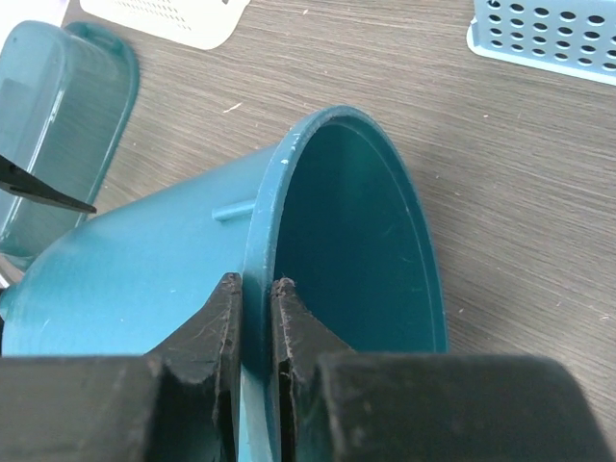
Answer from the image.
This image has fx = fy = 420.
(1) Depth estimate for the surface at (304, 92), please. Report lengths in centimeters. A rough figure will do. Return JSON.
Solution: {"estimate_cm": 42}
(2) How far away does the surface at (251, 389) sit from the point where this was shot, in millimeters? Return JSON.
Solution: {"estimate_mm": 120}
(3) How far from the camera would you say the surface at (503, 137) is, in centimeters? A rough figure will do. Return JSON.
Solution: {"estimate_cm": 33}
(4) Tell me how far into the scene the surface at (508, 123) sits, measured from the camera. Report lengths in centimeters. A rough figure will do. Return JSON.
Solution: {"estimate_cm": 33}
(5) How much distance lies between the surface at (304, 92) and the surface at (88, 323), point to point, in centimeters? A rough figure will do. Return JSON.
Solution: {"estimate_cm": 31}
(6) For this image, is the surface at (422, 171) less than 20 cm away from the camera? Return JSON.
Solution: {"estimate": false}
